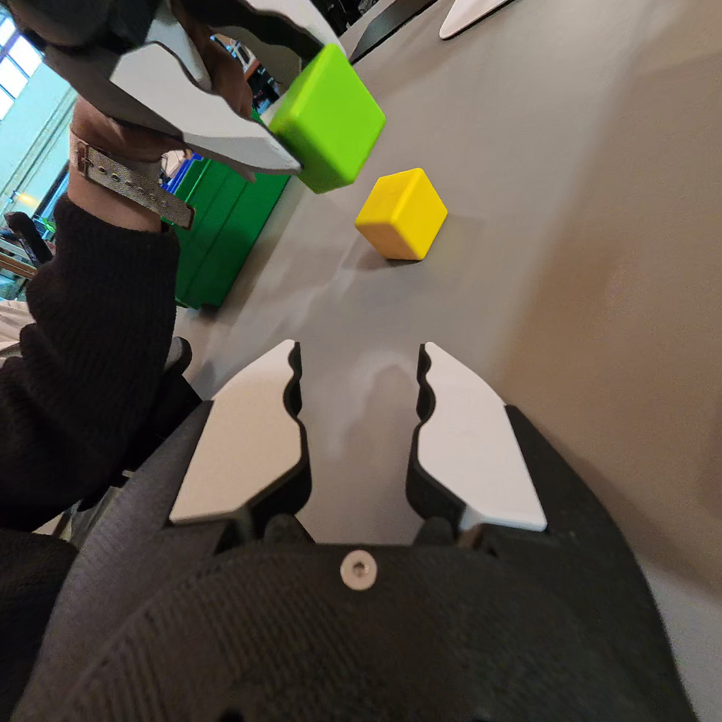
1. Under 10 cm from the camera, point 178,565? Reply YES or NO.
YES
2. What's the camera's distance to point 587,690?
3.9 cm
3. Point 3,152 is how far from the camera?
443.2 cm
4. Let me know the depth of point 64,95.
450.6 cm
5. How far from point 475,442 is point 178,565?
7.0 cm
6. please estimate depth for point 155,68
14.1 cm
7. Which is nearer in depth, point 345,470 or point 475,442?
Point 475,442
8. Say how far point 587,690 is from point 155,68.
24.1 cm
